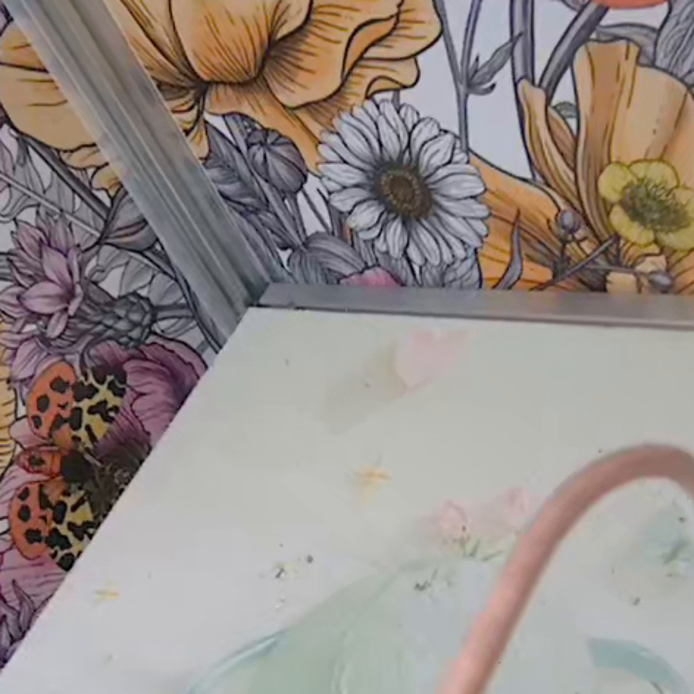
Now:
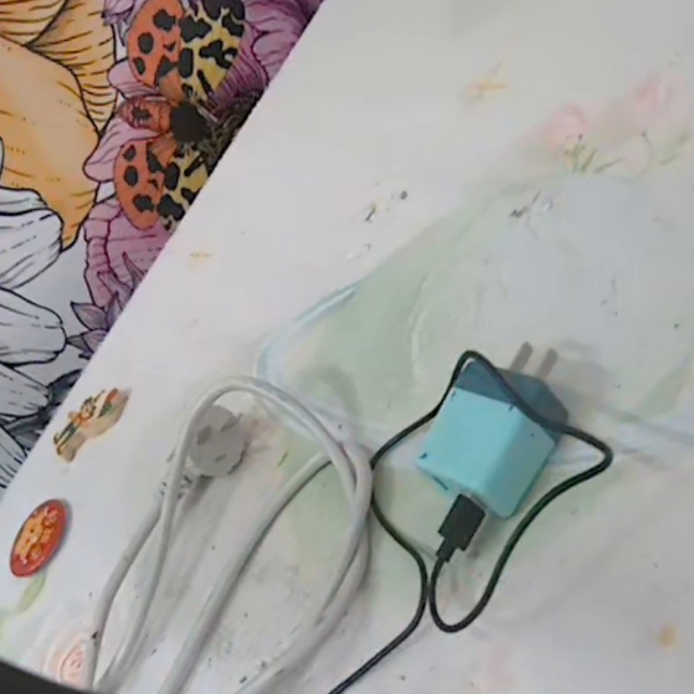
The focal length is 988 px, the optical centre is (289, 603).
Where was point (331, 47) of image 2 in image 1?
[214, 420]
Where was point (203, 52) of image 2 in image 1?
[91, 409]
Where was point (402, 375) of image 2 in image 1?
out of view
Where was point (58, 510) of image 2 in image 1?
out of view
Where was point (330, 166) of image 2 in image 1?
[231, 524]
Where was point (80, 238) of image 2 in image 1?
out of view
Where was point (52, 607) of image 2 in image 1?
out of view
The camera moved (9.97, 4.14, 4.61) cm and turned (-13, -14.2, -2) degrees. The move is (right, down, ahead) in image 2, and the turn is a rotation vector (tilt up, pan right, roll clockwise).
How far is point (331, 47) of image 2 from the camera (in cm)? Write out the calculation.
Match in image 1: (214, 420)
Lens distortion: small, but non-square pixels can throw off triangulation
Depth ≈ 60.7 cm
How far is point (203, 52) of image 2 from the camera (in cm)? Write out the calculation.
Match in image 1: (91, 409)
Lens distortion: small, but non-square pixels can throw off triangulation
Depth ≈ 67.2 cm
